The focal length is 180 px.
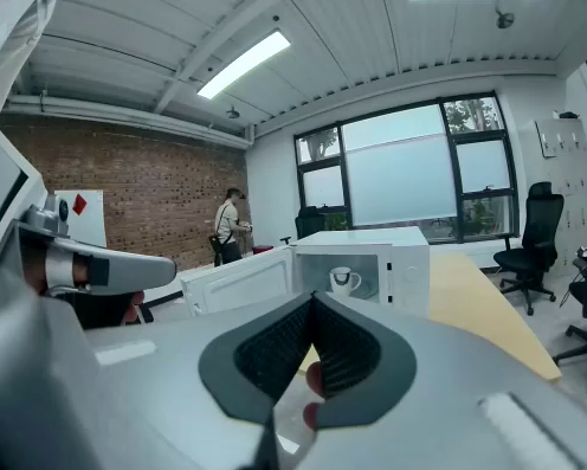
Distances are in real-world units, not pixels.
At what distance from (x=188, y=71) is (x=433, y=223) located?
3678 mm

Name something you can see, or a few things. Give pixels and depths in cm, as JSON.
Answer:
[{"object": "cup", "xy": [341, 279], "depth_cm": 57.9}]

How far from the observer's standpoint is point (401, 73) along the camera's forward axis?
1608mm

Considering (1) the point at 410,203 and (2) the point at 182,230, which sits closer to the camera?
(1) the point at 410,203

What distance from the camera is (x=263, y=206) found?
372.0 cm

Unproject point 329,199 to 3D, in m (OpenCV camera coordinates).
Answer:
(0.644, -0.634, 3.106)

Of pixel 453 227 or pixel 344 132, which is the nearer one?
pixel 453 227

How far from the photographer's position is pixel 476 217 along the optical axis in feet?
5.72

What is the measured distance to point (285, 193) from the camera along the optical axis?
11.119 ft

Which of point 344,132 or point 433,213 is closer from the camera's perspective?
point 433,213

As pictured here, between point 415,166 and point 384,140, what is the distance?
0.66 metres

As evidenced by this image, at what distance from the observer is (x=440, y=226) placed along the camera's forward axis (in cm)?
208.4

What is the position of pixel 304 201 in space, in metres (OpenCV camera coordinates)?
(0.211, -0.635, 3.381)

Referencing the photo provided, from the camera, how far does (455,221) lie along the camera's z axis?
1.95 m

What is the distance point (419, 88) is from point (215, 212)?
3963 millimetres

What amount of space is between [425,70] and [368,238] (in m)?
2.81

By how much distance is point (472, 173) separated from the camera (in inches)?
64.94

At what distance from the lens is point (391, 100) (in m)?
1.97
